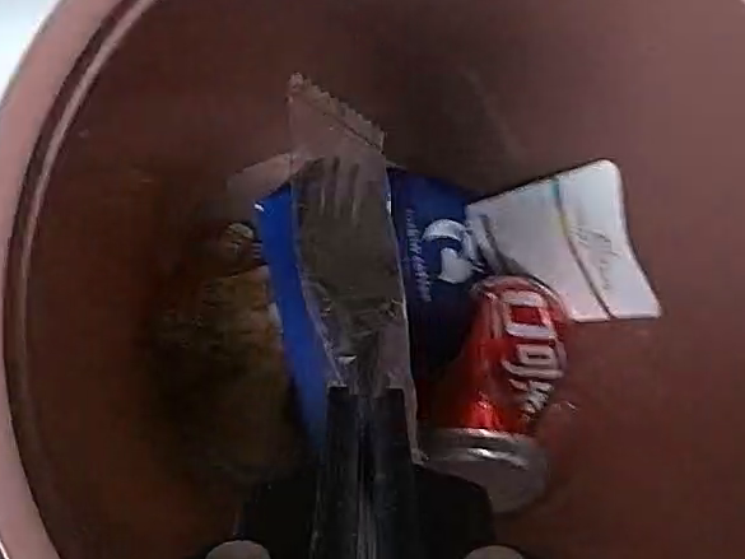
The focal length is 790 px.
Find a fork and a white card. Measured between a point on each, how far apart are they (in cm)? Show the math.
Fork: pixel (353, 278), depth: about 14.0 cm
White card: pixel (576, 238), depth: about 33.8 cm
Offset across the image: about 9.7 cm
Depth offset = 33.8 - 14.0 = 19.8 cm
Distance = sqrt(offset across the image^2 + depth offset^2) = sqrt(9.7^2 + 19.8^2) = 22.0 cm
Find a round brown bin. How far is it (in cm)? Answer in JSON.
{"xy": [685, 178], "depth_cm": 27.9}
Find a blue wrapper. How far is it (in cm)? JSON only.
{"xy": [427, 238], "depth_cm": 38.9}
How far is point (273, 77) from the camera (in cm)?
26.1
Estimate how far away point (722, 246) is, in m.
0.270
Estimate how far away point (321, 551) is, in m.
0.085
